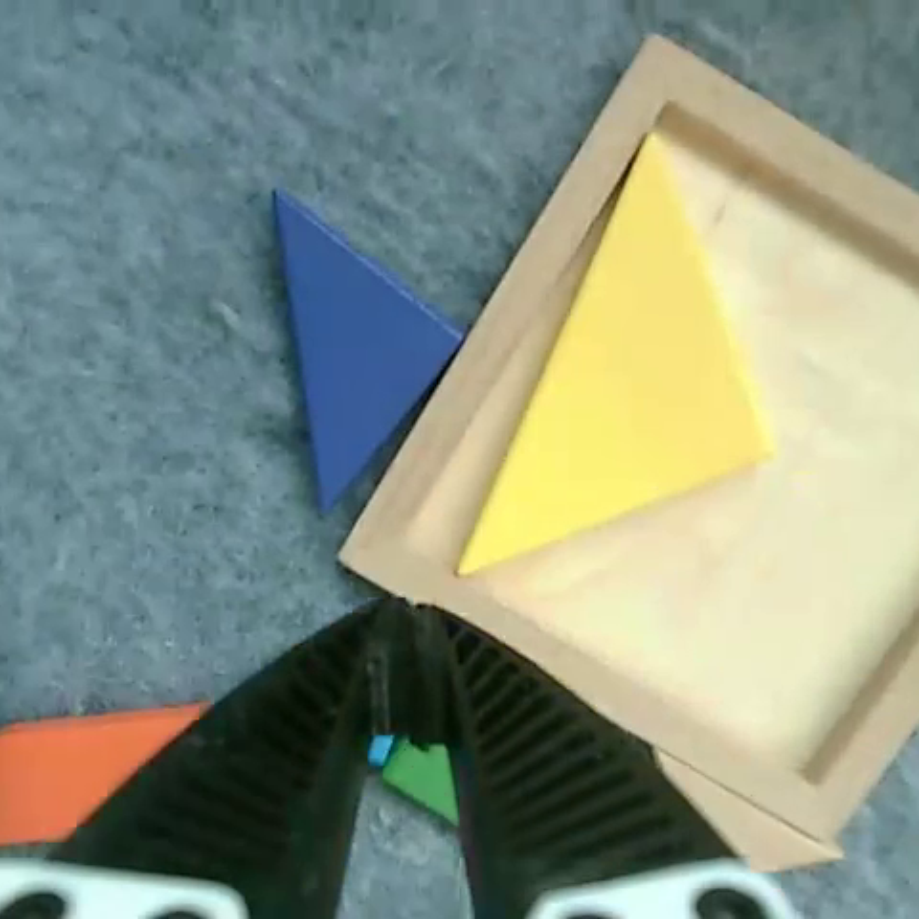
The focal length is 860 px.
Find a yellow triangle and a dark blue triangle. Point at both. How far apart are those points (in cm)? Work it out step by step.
Yellow triangle: at (627, 393), depth: about 16.9 cm
Dark blue triangle: at (345, 345), depth: about 17.0 cm
Gap in the image plane: about 5.6 cm
Depth gap = 17.0 - 16.9 = 0.1 cm
Distance = sqrt(gap in the image plane^2 + depth gap^2) = sqrt(5.6^2 + 0.1^2) = 5.6 cm
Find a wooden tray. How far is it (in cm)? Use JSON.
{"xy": [493, 366], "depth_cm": 17.1}
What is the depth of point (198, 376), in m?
0.181
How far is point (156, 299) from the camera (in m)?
0.179
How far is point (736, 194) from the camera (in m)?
0.171
